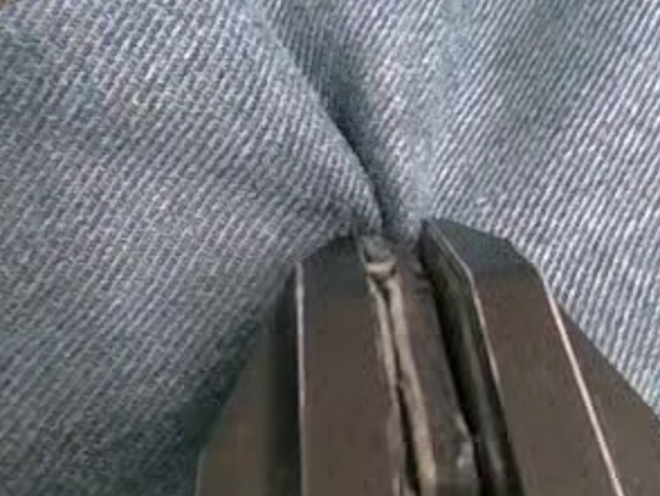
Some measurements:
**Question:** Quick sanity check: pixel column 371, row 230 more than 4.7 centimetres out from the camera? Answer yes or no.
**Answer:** yes

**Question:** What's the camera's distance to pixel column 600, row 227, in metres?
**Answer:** about 0.10 metres

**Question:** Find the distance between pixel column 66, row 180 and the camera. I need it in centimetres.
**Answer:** about 9 centimetres

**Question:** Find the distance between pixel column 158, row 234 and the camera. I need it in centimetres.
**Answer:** about 9 centimetres

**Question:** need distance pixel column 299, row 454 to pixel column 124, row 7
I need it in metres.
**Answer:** about 0.05 metres

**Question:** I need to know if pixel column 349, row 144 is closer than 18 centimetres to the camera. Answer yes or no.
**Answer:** yes

